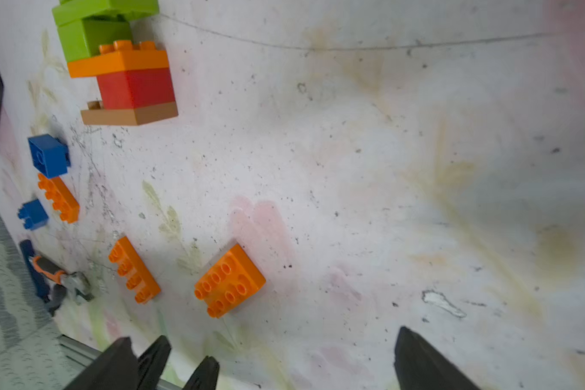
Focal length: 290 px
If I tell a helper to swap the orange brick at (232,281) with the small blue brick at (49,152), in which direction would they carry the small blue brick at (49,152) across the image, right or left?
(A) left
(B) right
(B) right

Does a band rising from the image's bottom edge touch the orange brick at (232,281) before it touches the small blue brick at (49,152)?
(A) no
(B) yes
(B) yes

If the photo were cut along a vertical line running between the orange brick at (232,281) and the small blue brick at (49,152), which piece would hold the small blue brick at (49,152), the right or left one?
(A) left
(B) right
(A) left

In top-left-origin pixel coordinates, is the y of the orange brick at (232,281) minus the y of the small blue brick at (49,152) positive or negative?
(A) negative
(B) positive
(B) positive

